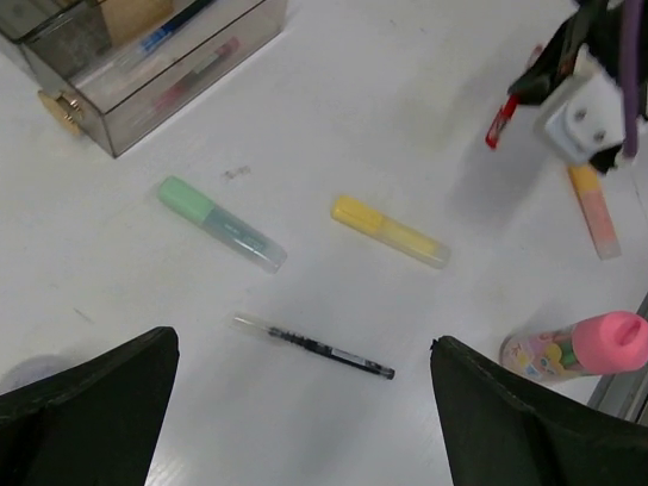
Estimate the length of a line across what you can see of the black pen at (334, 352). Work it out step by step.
Actual size ≈ 14.2 cm
Edge pixels: (233, 318), (394, 373)
Size in pixels = √((394 − 233)² + (373 − 318)²) = 170 px
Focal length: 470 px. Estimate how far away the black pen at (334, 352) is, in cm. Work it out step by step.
Depth = focal length × actual size / size in pixels = 470 × 14.2 / 170 = 39.3 cm
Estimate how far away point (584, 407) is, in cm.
8.9
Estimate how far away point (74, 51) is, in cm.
38.1
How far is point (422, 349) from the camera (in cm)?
41.3
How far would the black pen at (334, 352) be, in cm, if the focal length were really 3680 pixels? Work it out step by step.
Depth = focal length × actual size / size in pixels = 3680 × 14.2 / 170 = 307.4 cm
